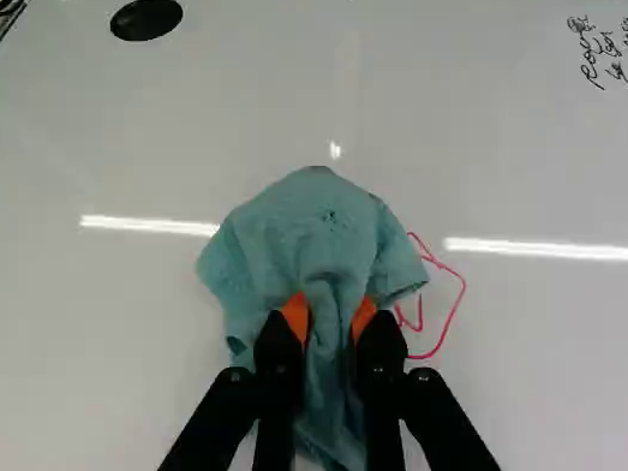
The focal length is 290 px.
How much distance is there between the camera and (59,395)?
0.643 feet

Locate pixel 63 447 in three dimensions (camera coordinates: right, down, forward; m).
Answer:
(-0.166, 0.140, 0.182)

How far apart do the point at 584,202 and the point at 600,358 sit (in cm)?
13.7

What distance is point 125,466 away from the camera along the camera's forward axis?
0.580ft

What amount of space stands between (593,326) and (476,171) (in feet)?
0.513

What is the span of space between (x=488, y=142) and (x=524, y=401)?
0.229 m

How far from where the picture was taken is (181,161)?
0.922ft

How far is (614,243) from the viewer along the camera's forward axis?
0.229 metres

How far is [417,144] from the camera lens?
0.280 meters

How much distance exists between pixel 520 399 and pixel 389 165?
21.2cm

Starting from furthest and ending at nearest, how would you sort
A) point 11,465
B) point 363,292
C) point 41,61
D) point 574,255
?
1. point 41,61
2. point 574,255
3. point 11,465
4. point 363,292

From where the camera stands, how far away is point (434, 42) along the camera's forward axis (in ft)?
1.121

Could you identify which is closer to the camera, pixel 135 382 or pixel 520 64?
pixel 135 382

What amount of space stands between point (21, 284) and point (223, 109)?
233mm

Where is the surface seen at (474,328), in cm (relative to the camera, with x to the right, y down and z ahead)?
(12.1, 7.0, 20.5)

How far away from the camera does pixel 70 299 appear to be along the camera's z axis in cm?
22.8

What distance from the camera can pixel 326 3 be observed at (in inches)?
14.85

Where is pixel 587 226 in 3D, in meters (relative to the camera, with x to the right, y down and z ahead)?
(0.239, -0.008, 0.236)

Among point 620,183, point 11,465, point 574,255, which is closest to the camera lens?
point 11,465

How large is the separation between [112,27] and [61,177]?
0.222 meters

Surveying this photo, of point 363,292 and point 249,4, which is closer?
point 363,292

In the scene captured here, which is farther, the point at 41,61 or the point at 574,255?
the point at 41,61

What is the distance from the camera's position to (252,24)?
1.192 feet
